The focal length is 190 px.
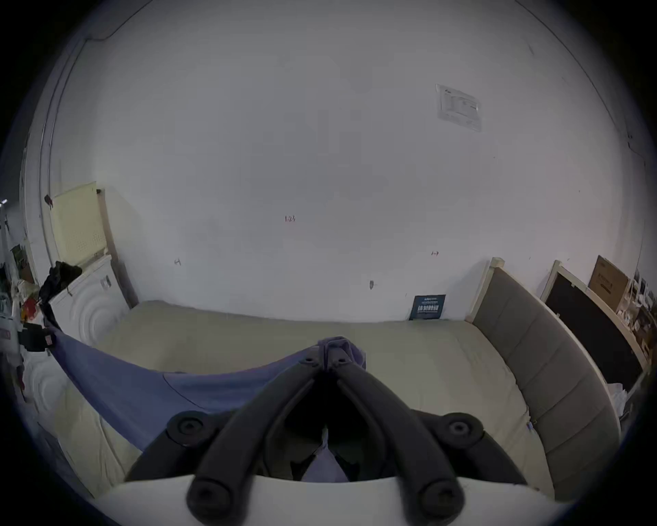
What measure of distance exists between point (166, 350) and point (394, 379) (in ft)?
3.114

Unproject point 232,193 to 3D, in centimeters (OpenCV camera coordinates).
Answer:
(-38.0, -27.8, 67.9)

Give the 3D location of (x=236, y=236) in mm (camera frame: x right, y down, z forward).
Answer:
(-389, -113, 756)

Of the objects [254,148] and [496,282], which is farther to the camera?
[496,282]

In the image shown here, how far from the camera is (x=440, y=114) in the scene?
516mm

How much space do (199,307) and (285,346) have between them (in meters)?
0.598

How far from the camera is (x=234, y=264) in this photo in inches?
31.89

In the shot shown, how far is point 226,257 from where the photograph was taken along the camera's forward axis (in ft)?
2.618

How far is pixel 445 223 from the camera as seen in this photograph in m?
0.703

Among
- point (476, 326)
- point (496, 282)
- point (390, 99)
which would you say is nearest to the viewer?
point (390, 99)

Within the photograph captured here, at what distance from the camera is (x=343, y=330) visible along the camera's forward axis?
829 mm

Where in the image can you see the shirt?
(178,388)

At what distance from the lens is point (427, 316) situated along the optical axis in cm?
89.1

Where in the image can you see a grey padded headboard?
(539, 360)

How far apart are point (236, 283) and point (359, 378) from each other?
0.896 m

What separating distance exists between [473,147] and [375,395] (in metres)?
0.921

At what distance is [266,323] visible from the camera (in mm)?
858

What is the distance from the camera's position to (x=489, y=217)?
2.202 ft
